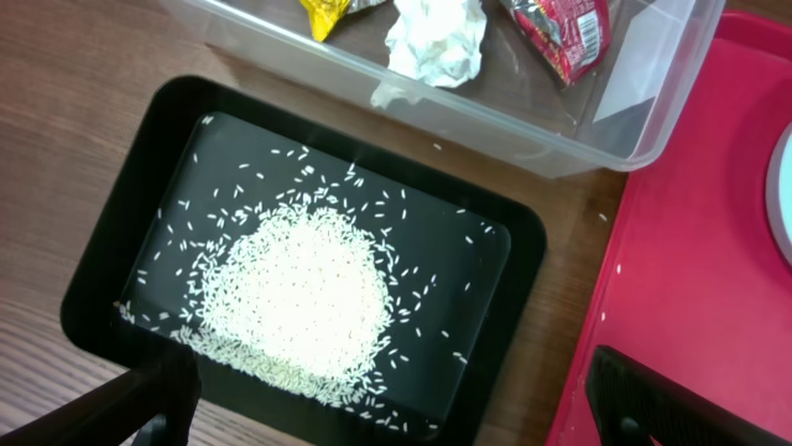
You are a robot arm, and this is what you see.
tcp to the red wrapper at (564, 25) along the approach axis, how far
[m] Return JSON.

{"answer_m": 0.212}

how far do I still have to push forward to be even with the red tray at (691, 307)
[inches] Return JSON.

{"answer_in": 6.5}

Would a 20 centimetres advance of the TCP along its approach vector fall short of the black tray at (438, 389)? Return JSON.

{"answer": false}

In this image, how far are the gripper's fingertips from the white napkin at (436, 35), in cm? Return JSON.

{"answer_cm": 23.3}

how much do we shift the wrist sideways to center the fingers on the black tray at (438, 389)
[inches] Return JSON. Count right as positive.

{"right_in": 1.2}

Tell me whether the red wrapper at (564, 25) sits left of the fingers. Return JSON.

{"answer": false}

